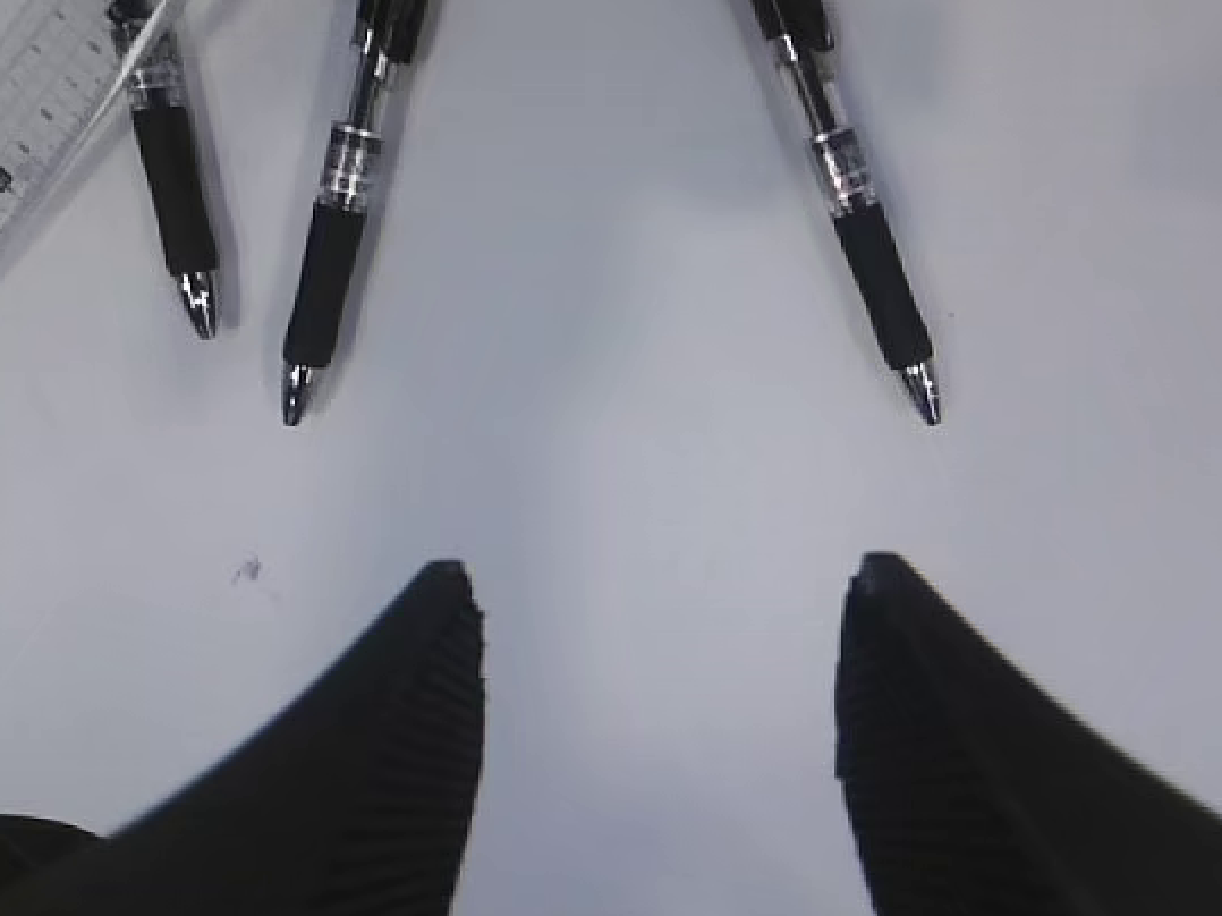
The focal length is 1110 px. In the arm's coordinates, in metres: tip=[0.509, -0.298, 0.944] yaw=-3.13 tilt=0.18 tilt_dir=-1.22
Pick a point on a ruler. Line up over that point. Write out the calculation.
Ruler: at (55, 71)
Where the gripper would land: (677, 303)
Gap right in the image: about -0.142 m
Gap up in the image: about 0.054 m
Image right, in the arm's axes = (cos(yaw), sin(yaw)) = (cos(-3.13), sin(-3.13)) = (-1.000, -0.012)
Image up, in the arm's axes = (-sin(yaw), cos(yaw)) = (0.012, -1.000)
Move = gap right * image right + gap up * image up = -0.142 * (-1.000, -0.012) + 0.054 * (0.012, -1.000) = (0.143, -0.052) m
New position = tip + move = (0.509, -0.298) + (0.143, -0.052) = (0.652, -0.350) m
Distance to move = sqrt(0.143^2 + (-0.052)^2) = 0.152 m
Lined up before moving (within 0.02 m)? 0.152 >= 0.02, so no
